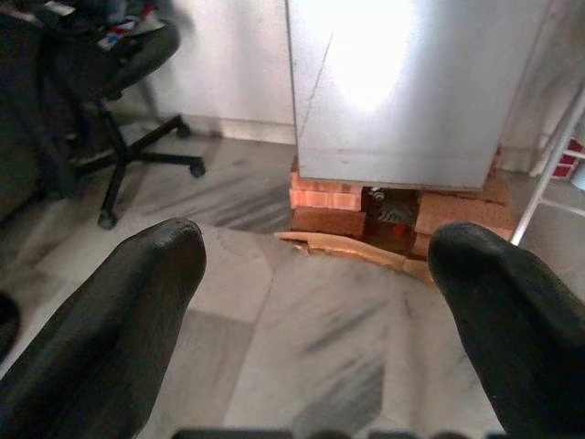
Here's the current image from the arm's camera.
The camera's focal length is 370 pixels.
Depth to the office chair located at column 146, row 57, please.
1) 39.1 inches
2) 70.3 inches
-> 1)
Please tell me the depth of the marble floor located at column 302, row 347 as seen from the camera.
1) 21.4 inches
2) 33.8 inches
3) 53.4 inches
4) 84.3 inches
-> 2)
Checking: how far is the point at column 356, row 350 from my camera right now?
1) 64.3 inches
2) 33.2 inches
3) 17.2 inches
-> 2)
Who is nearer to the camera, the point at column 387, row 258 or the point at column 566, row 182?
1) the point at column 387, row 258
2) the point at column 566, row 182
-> 1)
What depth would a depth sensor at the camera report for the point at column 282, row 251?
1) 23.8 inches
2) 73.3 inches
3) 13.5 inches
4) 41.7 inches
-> 4)
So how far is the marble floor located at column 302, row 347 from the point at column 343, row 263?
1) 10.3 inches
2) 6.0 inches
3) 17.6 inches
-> 1)
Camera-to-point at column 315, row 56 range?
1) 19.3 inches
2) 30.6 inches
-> 2)
